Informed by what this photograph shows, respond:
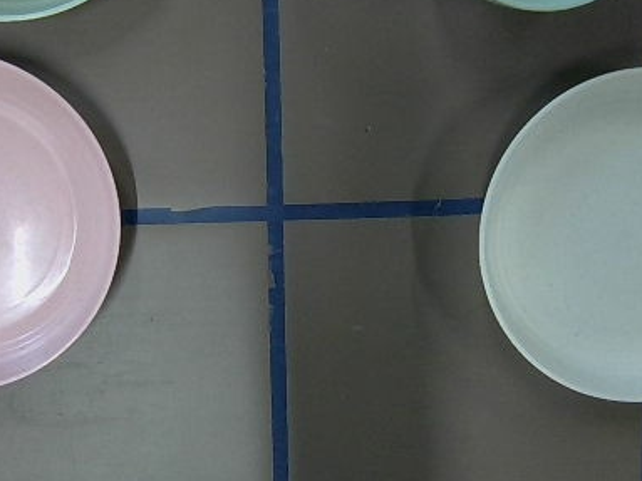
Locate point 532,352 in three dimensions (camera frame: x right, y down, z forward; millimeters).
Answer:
(128, 68, 483)

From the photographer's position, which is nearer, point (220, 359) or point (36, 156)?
point (36, 156)

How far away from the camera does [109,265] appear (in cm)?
45.8

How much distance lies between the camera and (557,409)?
514 millimetres

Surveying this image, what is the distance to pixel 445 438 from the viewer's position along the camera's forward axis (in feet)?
1.670

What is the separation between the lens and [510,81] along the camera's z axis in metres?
0.489

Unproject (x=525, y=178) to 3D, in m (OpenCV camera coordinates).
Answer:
(0.123, -0.038, 0.482)

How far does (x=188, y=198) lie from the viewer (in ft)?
1.563

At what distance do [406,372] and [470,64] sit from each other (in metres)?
0.197

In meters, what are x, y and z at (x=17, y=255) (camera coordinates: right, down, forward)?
(-0.186, 0.009, 0.465)

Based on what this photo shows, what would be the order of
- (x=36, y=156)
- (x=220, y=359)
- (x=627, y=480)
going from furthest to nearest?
(x=627, y=480), (x=220, y=359), (x=36, y=156)

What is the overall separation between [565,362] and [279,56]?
0.851 feet

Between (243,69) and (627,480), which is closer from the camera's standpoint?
(243,69)

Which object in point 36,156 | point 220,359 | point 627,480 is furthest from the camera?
point 627,480

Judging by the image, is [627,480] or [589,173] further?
[627,480]

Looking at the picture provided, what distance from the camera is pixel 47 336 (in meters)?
0.462

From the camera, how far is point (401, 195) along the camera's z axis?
19.27 inches

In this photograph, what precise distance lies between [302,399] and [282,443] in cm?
3.1

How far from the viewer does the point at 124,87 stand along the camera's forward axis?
466 millimetres

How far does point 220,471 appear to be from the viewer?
496mm

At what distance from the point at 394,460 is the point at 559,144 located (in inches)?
8.78

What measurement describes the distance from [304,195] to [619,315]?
213 millimetres

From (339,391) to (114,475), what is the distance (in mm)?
154
